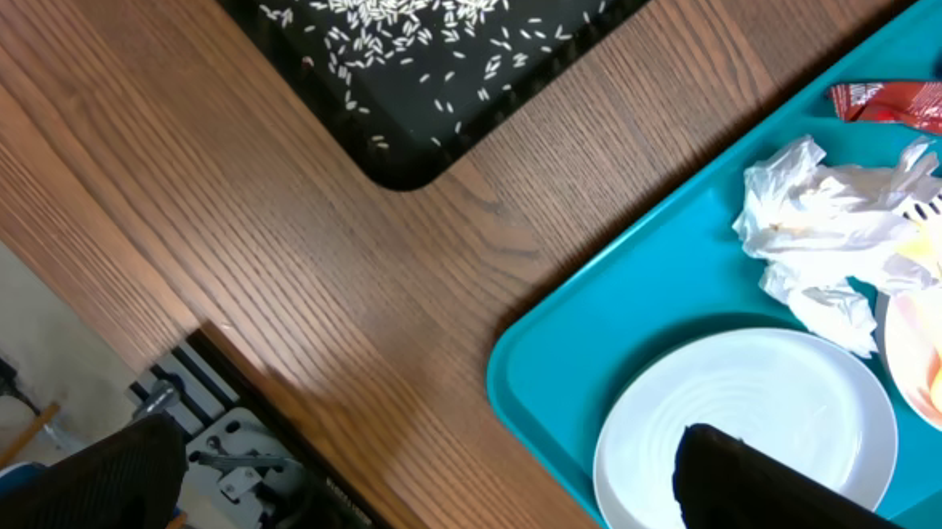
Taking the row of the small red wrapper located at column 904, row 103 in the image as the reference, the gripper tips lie below it.
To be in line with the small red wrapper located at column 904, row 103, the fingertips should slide 0.26 metres right.
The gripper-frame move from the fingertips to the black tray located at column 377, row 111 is 0.03 metres left, 0.02 metres up and 0.23 metres forward.
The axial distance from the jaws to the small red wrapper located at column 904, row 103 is 0.22 metres.
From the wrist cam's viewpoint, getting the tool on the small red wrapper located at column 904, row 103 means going up.
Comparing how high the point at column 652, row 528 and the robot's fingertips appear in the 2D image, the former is lower.
